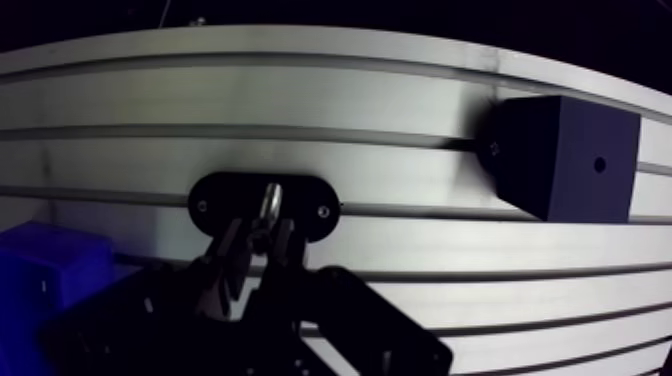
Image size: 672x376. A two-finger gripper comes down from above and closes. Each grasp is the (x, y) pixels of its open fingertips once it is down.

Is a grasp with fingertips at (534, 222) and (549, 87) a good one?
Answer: Yes

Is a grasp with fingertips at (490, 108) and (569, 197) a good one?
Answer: No

